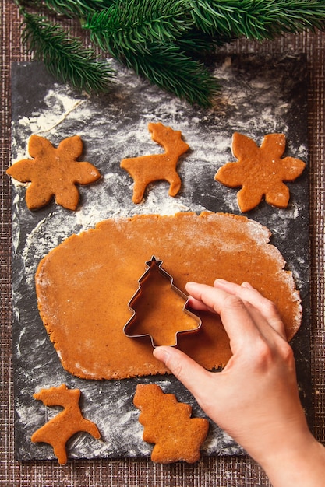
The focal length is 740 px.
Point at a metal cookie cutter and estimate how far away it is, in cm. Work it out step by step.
Position in the image: (139, 292)
Edges: (152, 256), (170, 345)
Size in the image = √((170 - 152)² + (345 - 256)²) = 91 px
Physical size ≈ 7.9 cm
Depth = focal length · physical size / size in the image = 740 · 7.9 / 91 = 64.2 cm
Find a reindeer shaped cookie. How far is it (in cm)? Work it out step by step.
Position in the image: (157, 162)
Edges: (133, 202), (176, 131)
Size in the image = √((176 - 133)² + (202 - 131)²) = 83 px
Physical size ≈ 7.5 cm
Depth = focal length · physical size / size in the image = 740 · 7.5 / 83 = 66.9 cm
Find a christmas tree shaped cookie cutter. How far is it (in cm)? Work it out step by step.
Position in the image: (137, 315)
Edges: (146, 262), (171, 345)
Size in the image = √((171 - 146)² + (345 - 262)²) = 87 px
Physical size ≈ 7.6 cm
Depth = focal length · physical size / size in the image = 740 · 7.6 / 87 = 64.6 cm
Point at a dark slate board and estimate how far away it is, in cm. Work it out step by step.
Position in the image: (199, 191)
Edges: (40, 456), (218, 57)
Size in the image = √((218 - 40)² + (456 - 57)²) = 437 px
Physical size ≈ 39.3 cm
Depth = focal length · physical size / size in the image = 740 · 39.3 / 437 = 66.5 cm
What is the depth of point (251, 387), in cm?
56.6
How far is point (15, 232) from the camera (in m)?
0.658
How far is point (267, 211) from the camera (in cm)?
66.1
